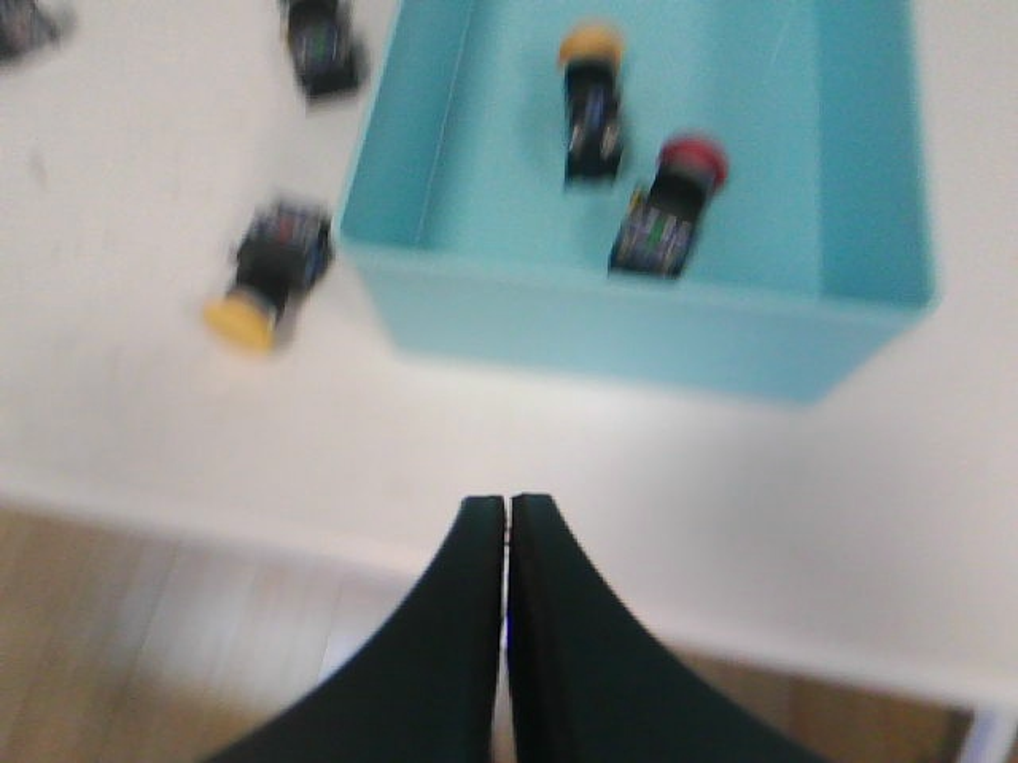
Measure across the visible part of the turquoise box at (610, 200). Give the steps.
Actual size ≈ 23.4 cm
Edge pixels: (345, 200), (924, 200)
Apparent size = 924 − 345 = 579 px
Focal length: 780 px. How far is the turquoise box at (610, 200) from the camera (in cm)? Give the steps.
Depth = focal length × actual size ÷ apparent size = 780 × 23.4 ÷ 579 = 31.5 cm
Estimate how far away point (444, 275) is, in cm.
31.2
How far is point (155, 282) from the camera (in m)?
0.425
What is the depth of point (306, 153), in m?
0.463
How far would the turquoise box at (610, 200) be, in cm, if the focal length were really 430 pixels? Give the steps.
Depth = focal length × actual size ÷ apparent size = 430 × 23.4 ÷ 579 = 17.4 cm
